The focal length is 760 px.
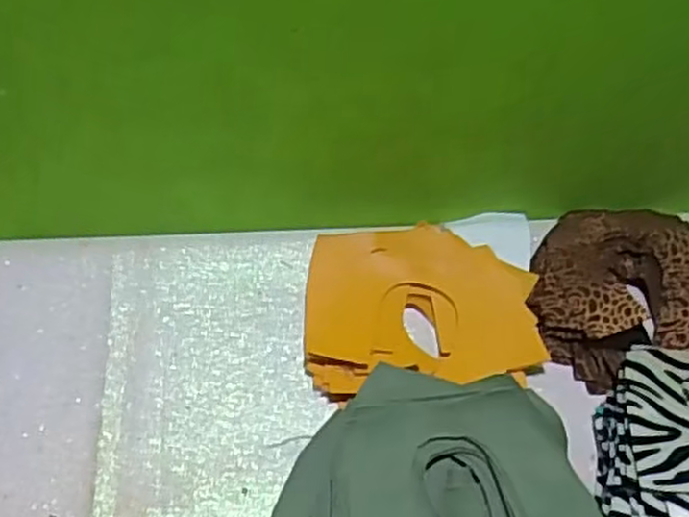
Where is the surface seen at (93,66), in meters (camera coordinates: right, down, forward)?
(-0.193, -0.147, 0.578)

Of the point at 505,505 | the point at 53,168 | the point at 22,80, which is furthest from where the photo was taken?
the point at 53,168

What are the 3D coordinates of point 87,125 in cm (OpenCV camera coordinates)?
(-20.5, -10.6, 60.2)

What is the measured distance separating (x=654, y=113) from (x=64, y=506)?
0.553m

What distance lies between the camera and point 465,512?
48.5 centimetres

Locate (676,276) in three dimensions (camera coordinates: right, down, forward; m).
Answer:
(0.283, 0.015, 0.654)

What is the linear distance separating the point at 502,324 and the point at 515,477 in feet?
0.480

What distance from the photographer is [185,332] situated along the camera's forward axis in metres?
0.604

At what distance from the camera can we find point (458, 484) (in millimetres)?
495

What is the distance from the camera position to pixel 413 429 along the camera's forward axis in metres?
0.496

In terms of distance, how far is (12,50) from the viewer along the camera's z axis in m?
0.539

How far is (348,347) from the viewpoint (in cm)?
58.1

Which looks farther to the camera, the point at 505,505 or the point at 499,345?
the point at 499,345

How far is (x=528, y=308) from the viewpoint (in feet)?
2.048

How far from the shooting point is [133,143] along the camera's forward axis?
2.046ft

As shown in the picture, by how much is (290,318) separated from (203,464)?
0.459 feet

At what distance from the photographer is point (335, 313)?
1.966 feet

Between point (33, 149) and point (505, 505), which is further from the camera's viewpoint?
point (33, 149)

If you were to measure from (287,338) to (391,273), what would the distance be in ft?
0.335

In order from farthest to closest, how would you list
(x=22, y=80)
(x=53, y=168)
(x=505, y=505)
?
1. (x=53, y=168)
2. (x=22, y=80)
3. (x=505, y=505)

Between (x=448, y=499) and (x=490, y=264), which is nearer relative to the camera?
(x=448, y=499)

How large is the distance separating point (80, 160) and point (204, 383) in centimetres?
21.1
